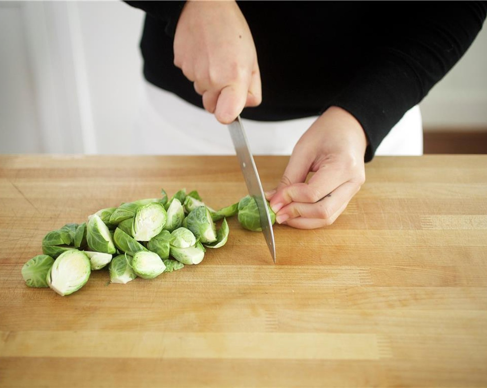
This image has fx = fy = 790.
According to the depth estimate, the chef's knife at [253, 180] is 0.820 meters from the camera.
